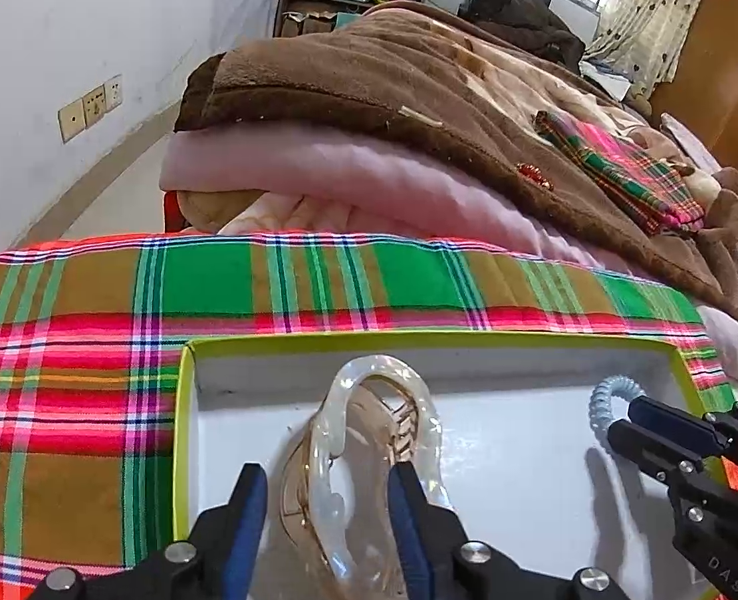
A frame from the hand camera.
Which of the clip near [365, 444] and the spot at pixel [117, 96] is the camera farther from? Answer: spot at pixel [117, 96]
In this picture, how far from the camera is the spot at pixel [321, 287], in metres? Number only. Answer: 0.199
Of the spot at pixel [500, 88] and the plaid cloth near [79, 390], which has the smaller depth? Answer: plaid cloth near [79, 390]
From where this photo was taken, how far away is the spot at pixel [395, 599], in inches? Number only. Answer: 3.8
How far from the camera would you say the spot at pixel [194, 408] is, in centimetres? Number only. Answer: 13.1
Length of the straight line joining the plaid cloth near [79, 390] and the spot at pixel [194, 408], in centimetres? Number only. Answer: 5.6
